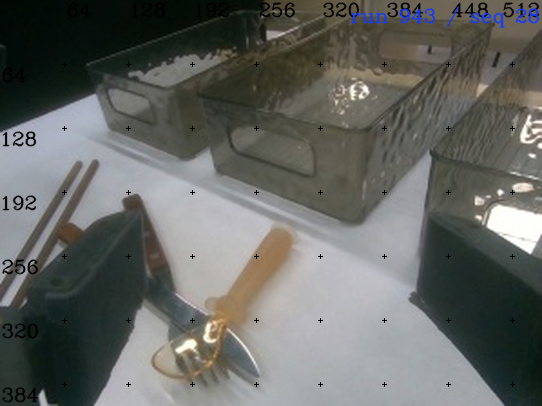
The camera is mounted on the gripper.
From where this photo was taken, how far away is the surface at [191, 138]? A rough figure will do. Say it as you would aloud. Three hundred eighty-one millimetres
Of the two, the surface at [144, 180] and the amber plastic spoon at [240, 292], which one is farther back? The surface at [144, 180]
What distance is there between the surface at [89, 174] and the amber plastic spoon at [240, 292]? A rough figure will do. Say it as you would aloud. Two hundred thirty-six millimetres
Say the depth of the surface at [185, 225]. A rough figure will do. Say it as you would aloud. Three hundred seven millimetres
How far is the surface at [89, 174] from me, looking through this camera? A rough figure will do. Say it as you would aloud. Three hundred eighty-three millimetres
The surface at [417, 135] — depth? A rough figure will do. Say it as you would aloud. Three hundred twenty-one millimetres
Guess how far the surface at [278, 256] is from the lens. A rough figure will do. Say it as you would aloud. Two hundred fifty-eight millimetres
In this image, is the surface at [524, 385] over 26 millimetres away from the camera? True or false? True
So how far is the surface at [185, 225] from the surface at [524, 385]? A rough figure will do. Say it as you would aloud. Two hundred sixty-five millimetres
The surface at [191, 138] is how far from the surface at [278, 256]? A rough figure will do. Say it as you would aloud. One hundred seventy-seven millimetres
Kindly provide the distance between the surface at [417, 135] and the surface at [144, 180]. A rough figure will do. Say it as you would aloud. Two hundred forty-three millimetres
